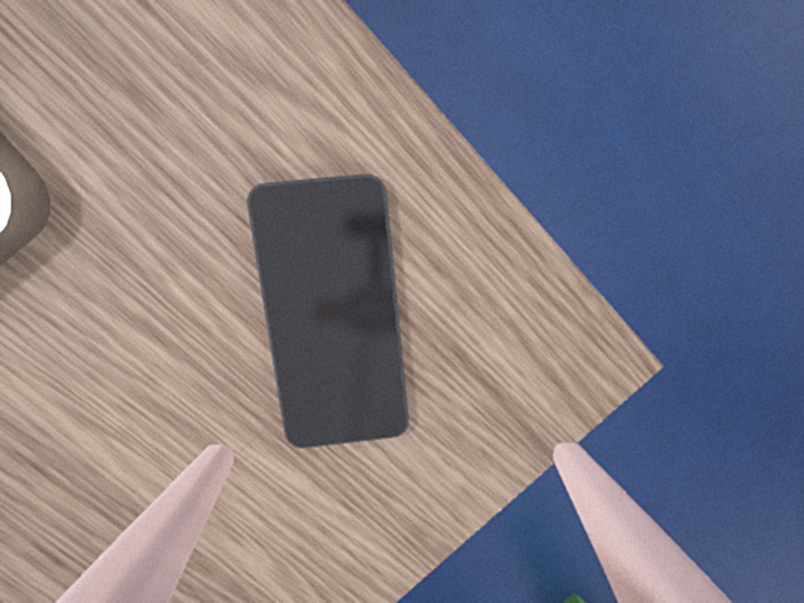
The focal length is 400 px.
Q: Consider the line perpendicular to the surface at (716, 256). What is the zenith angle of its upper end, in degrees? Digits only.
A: 0
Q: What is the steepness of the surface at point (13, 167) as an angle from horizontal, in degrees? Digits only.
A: 90
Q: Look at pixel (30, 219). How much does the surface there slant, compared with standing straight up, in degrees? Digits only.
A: 0
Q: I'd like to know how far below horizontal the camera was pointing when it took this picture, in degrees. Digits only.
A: 79
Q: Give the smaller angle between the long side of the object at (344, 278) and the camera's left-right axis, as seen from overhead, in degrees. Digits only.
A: 85
